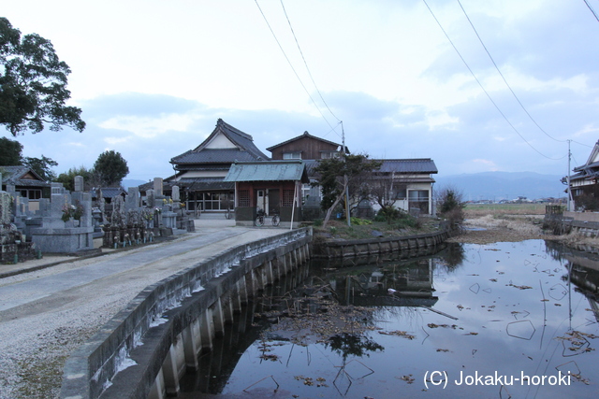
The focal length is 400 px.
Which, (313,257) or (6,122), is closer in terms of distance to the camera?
(313,257)

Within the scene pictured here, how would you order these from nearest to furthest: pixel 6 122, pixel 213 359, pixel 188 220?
1. pixel 213 359
2. pixel 188 220
3. pixel 6 122

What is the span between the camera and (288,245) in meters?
18.2

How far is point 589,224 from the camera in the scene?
29.2 m

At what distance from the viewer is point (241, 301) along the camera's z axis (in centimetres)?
1284

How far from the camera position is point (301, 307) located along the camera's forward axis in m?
12.8

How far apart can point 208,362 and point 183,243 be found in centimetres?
845

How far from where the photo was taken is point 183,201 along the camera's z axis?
33.1m

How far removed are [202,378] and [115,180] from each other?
158 ft

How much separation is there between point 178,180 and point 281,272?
21182mm

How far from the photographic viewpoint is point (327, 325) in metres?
10.8

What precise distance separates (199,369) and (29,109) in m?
35.7

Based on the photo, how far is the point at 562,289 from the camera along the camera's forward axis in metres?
15.7

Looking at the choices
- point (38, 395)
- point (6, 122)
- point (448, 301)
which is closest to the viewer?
point (38, 395)

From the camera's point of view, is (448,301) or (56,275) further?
(448,301)

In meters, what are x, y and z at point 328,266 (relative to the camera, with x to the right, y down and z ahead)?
(1.56, 3.58, 21.17)

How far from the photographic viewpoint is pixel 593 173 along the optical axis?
3503cm

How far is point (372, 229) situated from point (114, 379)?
2380 centimetres

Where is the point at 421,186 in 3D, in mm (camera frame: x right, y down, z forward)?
(12026, -1290, 39281)

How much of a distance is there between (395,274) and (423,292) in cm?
375

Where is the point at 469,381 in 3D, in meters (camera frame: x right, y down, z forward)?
(3.39, 3.64, 7.96)

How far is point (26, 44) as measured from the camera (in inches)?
1335

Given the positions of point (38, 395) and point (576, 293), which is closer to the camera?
point (38, 395)
